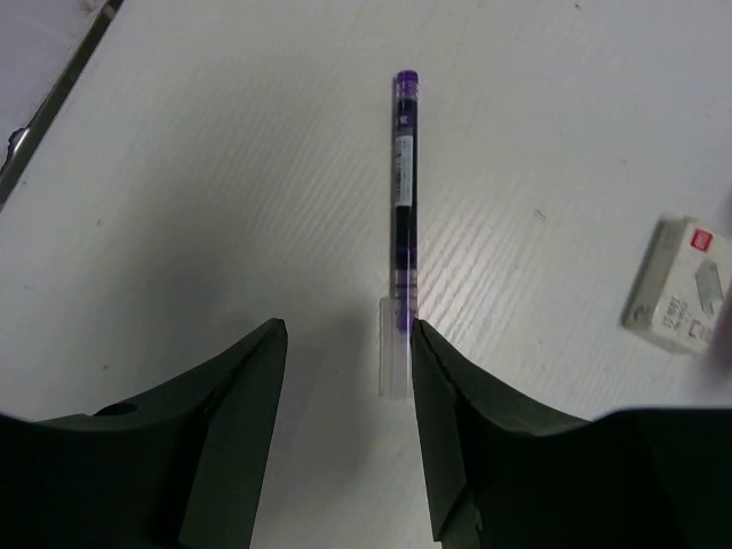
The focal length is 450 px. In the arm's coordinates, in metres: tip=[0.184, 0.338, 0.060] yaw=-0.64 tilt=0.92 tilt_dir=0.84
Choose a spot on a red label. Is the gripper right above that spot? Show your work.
Red label: pixel (702, 239)
Where the gripper would land: (339, 322)
Gap right in the picture: about 0.158 m
Gap up in the picture: about 0.036 m
Picture right, in the arm's axes = (cos(yaw), sin(yaw)) = (cos(-0.64), sin(-0.64)) = (0.802, -0.597)
Picture up, in the arm's axes = (-sin(yaw), cos(yaw)) = (0.597, 0.802)
Move = gap right * picture right + gap up * picture up = 0.158 * (0.802, -0.597) + 0.036 * (0.597, 0.802) = (0.148, -0.065) m
Goal = tip + move = (0.184, 0.338) + (0.148, -0.065) = (0.332, 0.273) m
Length of the move = sqrt(0.148^2 + (-0.065)^2) = 0.162 m
Lined up (within 0.02 m)? 0.162 >= 0.02, so no
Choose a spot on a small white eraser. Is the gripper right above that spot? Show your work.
Small white eraser: pixel (675, 309)
Where the gripper would land: (339, 322)
Gap right in the picture: about 0.144 m
Gap up in the picture: about 0.005 m
Picture right, in the arm's axes = (cos(yaw), sin(yaw)) = (cos(-0.64), sin(-0.64)) = (0.802, -0.597)
Picture up, in the arm's axes = (-sin(yaw), cos(yaw)) = (0.597, 0.802)
Move = gap right * picture right + gap up * picture up = 0.144 * (0.802, -0.597) + 0.005 * (0.597, 0.802) = (0.118, -0.082) m
Goal = tip + move = (0.184, 0.338) + (0.118, -0.082) = (0.302, 0.256) m
Length of the move = sqrt(0.118^2 + (-0.082)^2) = 0.144 m
Lined up (within 0.02 m)? 0.144 >= 0.02, so no
